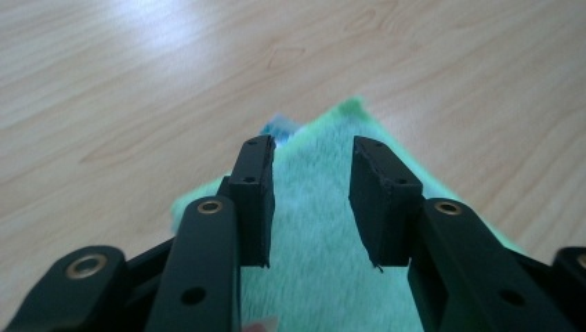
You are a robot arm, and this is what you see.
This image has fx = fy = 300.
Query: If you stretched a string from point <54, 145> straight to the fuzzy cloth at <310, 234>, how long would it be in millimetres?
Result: 152
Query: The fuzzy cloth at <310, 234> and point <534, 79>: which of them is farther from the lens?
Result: point <534, 79>
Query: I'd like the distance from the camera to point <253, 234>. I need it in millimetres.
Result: 79
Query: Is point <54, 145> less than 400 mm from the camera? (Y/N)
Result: Y
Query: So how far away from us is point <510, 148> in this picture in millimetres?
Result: 185
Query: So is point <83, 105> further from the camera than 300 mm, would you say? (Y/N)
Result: N
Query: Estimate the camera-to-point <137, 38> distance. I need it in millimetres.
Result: 211
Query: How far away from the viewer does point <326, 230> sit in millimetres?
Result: 154
